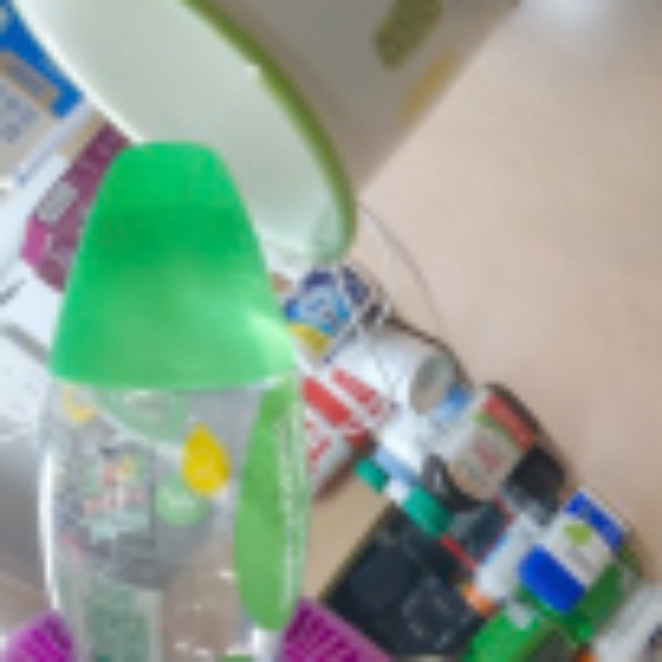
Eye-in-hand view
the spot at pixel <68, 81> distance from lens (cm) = 29.7
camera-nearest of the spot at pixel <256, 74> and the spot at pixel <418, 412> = spot at pixel <256, 74>
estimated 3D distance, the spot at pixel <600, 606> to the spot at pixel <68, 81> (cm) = 58.0
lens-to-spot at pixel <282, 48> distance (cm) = 7.9
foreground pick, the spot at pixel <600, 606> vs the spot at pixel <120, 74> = spot at pixel <120, 74>
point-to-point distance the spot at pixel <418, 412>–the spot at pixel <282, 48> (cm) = 38.1
